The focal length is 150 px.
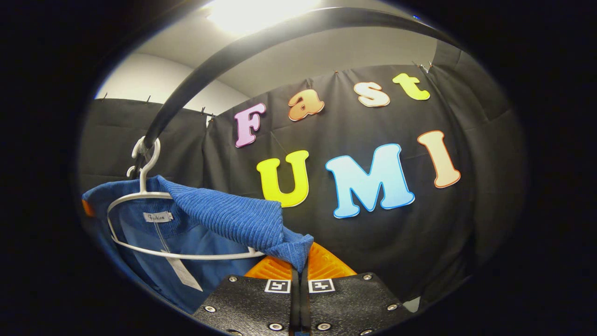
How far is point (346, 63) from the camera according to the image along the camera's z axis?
1.897 meters

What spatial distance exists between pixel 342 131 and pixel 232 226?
78.8 cm

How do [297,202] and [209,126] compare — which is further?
[209,126]

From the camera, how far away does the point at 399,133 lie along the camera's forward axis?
2.112ft

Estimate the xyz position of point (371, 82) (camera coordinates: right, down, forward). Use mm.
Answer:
(468, -656, 732)

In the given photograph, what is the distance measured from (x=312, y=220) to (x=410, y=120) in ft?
2.713

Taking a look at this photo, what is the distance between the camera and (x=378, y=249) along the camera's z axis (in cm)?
54.1

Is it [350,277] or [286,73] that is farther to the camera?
[286,73]

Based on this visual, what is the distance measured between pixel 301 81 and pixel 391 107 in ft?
2.193

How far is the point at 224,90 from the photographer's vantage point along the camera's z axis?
1.917 meters

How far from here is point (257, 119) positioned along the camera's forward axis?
1001 mm

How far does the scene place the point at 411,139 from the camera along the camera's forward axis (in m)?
0.615

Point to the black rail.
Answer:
(224, 60)

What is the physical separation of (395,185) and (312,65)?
2549mm

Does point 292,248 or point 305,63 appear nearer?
point 292,248

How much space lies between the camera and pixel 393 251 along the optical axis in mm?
510

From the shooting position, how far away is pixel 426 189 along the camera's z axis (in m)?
0.540

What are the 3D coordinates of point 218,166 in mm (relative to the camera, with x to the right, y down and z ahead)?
(-605, -40, 1012)
